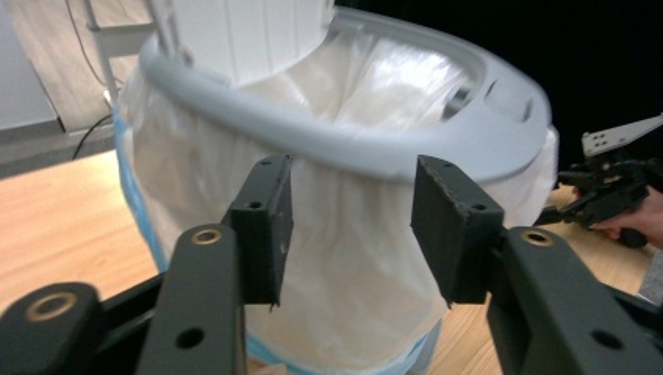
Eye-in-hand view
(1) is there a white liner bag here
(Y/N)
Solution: Y
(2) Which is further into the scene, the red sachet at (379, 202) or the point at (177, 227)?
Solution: There isn't a red sachet in this view.
